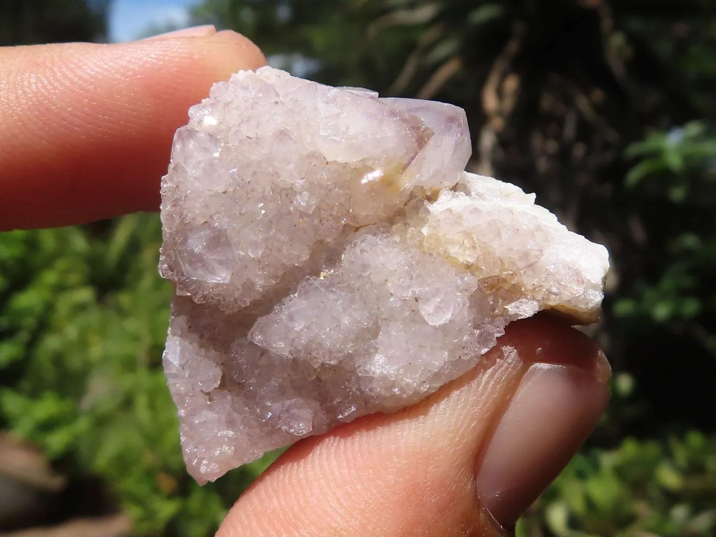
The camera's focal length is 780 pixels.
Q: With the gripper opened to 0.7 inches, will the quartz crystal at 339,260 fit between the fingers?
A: No.
